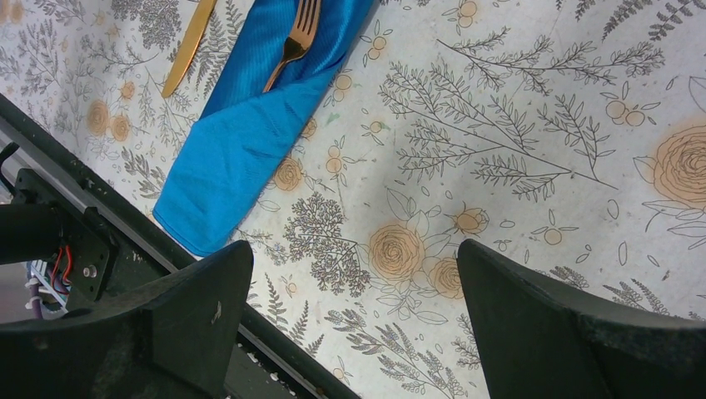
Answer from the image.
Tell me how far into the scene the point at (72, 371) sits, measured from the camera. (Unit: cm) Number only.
5.6

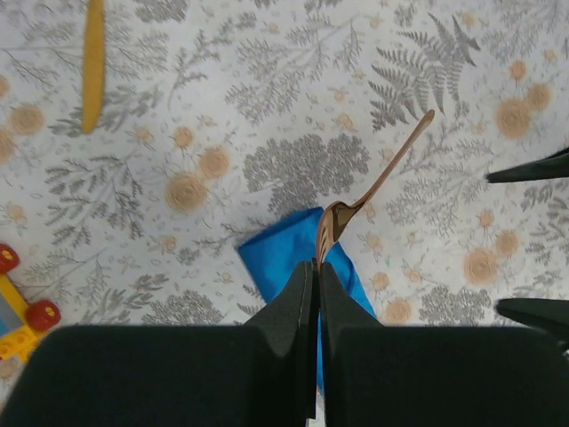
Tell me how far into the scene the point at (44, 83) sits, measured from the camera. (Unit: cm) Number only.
38.7

